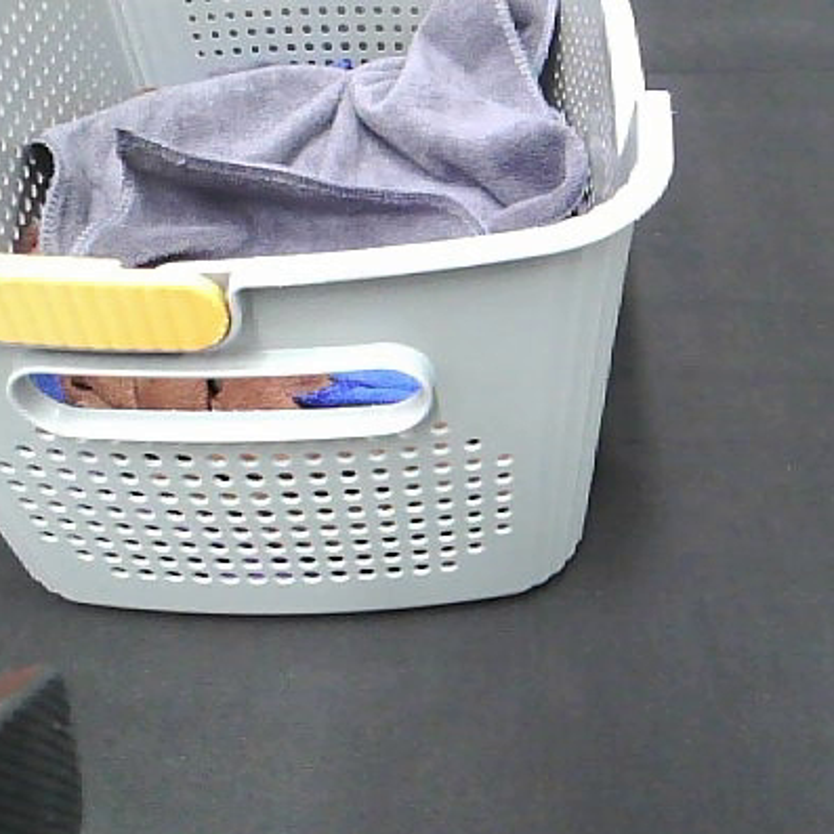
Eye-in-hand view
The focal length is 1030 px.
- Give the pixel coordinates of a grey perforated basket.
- (295, 515)
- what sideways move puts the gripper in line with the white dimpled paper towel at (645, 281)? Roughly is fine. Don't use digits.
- Not found.
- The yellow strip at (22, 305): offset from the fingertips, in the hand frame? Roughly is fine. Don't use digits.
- Left: eleven centimetres, up: one centimetre, forward: sixteen centimetres.
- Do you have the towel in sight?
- Yes.
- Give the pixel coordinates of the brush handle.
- No brush handle visible.
